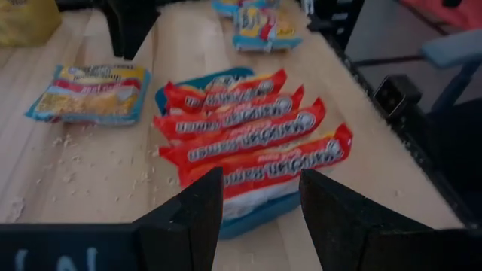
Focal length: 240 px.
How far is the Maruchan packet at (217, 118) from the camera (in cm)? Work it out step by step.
Physical span ~ 12.9 cm
Opposite edges: (160, 130), (299, 101)
Span in pixels = sqrt((299 - 160)**2 + (130 - 101)**2) = 142 px
Depth = focal length * physical span / span in pixels = 240 * 12.9 / 142 = 21.8 cm
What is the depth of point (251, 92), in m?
0.257
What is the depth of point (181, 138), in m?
0.211
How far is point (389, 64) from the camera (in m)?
1.978
